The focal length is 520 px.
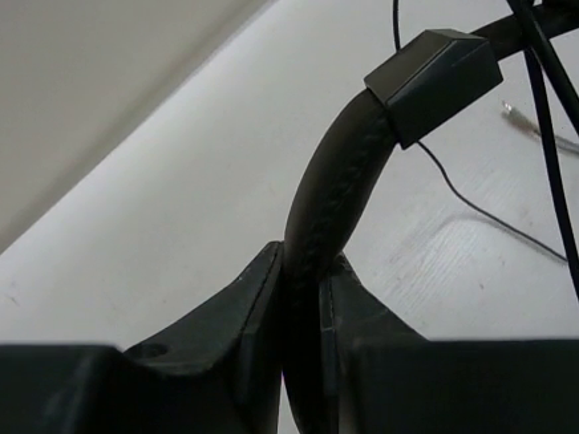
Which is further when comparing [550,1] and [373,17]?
[373,17]

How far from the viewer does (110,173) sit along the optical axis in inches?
26.66

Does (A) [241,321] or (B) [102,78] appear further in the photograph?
(B) [102,78]

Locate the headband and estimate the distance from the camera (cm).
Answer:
(343,151), 11.2 cm

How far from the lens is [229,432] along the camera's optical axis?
6.7 cm

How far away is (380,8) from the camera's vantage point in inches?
26.79

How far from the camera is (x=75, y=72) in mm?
605

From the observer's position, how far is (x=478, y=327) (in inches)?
19.45

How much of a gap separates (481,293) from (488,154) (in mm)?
159

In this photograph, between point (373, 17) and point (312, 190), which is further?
point (373, 17)

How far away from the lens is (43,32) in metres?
0.551

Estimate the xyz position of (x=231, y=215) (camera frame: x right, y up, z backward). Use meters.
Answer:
(-0.066, 0.002, -0.610)

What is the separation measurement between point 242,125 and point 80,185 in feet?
0.723

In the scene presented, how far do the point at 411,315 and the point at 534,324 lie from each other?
0.118 meters

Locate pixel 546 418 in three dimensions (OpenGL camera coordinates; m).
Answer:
(0.017, -0.013, -0.033)

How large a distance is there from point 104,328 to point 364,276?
293mm

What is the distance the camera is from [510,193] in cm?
53.7

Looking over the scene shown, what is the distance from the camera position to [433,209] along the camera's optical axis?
0.552 m

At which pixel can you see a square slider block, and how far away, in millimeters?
(432, 82), 106 millimeters
